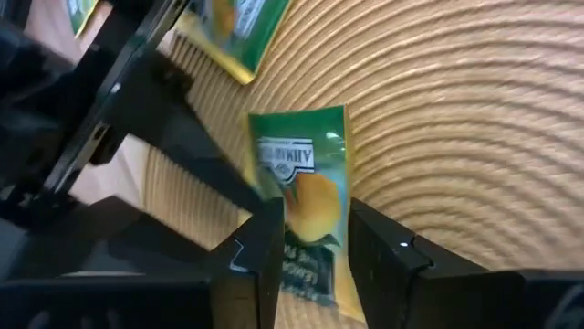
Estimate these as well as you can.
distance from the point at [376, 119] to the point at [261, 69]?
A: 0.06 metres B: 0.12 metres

A: 0.06 metres

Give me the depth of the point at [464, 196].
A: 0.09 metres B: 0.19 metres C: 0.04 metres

A: 0.09 metres

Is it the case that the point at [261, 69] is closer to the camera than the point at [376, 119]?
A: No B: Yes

A: No

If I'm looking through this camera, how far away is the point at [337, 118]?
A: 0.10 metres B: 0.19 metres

A: 0.10 metres

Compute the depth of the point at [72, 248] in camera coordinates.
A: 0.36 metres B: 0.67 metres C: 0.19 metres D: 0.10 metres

D: 0.10 metres

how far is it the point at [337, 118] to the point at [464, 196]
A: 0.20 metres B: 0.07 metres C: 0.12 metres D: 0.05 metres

D: 0.05 metres

